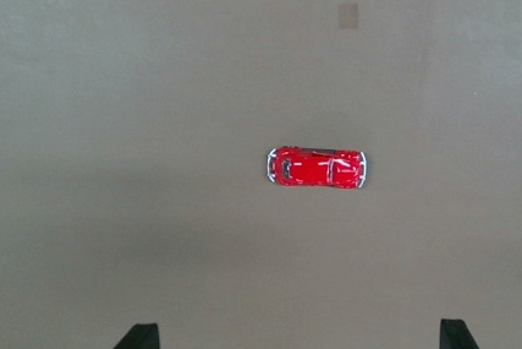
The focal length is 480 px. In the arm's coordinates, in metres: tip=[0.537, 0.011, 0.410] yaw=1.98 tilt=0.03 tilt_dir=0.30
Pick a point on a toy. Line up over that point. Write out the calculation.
Toy: at (318, 165)
Spot straight below the gripper: (325, 163)
Offset right in the picture ≈ -0.008 m
Offset up in the picture ≈ -0.003 m
Picture right, in the arm's axes = (cos(yaw), sin(yaw)) = (cos(1.98), sin(1.98)) = (-0.398, 0.917)
Picture up, in the arm's axes = (-sin(yaw), cos(yaw)) = (-0.917, -0.398)
Move = offset right * picture right + offset up * picture up = -0.008 * (-0.398, 0.917) + (-0.003) * (-0.917, -0.398) = (0.006, -0.006) m
New position = tip + move = (0.537, 0.011) + (0.006, -0.006) = (0.543, 0.005) m
Length of the move = sqrt(0.006^2 + (-0.006)^2) = 0.008 m
Lined up before the move (within 0.02 m)? 0.008 < 0.02, so yes
